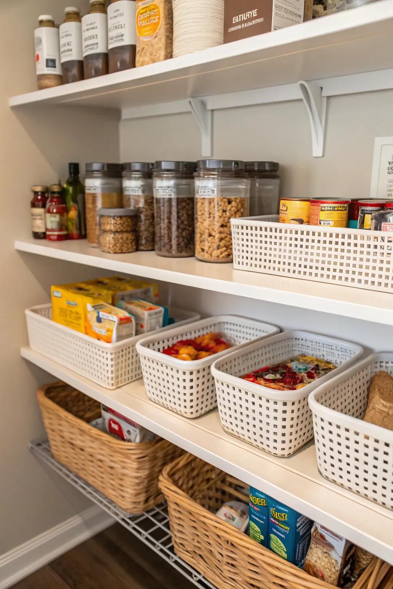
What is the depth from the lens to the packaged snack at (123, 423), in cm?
147.7
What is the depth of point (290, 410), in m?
1.01
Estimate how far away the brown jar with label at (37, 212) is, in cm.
164.4
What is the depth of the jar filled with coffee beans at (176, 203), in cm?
130.0
